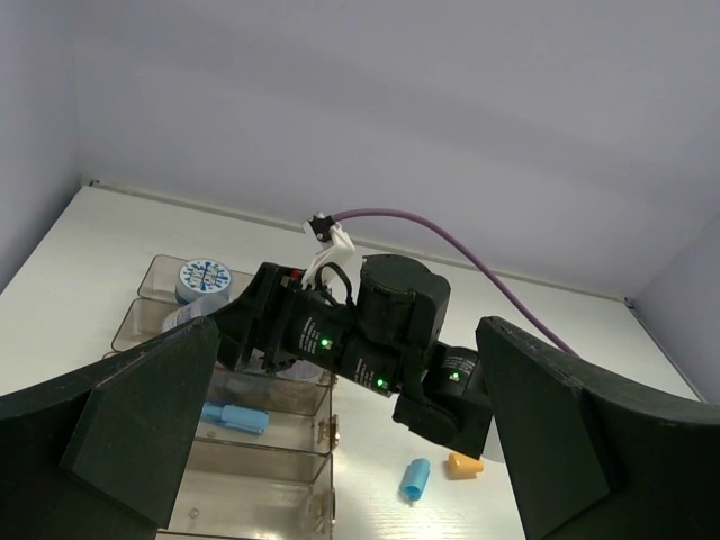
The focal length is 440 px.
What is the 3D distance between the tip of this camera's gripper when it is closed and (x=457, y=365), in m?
0.234

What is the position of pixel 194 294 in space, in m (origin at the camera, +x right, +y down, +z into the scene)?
(-0.192, 0.020, 0.499)

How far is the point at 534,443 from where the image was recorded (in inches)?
4.00

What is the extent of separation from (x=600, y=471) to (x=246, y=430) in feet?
1.444

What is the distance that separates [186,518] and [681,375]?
0.896m

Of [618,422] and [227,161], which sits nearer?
[618,422]

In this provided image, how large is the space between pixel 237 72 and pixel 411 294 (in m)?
0.493

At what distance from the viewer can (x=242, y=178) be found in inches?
29.23

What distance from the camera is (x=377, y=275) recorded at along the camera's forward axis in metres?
0.335

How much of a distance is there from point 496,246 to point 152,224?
635 millimetres

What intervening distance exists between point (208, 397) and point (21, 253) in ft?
1.085

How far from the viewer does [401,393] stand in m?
0.353

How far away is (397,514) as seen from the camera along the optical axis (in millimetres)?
455

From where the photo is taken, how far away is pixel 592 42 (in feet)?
2.159

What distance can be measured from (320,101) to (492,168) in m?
0.321

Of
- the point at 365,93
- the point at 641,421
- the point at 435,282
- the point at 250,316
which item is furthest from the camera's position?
the point at 365,93

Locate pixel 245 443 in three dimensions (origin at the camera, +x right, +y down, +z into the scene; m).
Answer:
(-0.111, 0.158, 0.413)

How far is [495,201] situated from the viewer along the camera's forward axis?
2.704ft

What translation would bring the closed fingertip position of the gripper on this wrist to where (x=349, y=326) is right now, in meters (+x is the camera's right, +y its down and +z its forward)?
(-0.006, 0.025, 0.212)

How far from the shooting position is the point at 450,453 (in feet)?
1.747

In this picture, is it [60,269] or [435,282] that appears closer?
[435,282]

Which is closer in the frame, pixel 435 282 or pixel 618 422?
pixel 618 422

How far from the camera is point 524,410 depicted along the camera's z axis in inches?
4.27

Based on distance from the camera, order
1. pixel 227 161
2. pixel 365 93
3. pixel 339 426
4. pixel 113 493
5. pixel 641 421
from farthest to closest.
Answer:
pixel 227 161
pixel 365 93
pixel 339 426
pixel 113 493
pixel 641 421

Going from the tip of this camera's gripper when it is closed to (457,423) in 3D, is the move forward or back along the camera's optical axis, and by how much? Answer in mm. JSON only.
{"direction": "forward", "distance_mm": 188}

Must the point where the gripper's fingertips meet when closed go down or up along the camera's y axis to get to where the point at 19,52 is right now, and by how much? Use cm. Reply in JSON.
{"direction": "up", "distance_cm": 26.4}

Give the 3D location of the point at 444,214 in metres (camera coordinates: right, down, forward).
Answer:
(0.154, -0.118, 0.831)
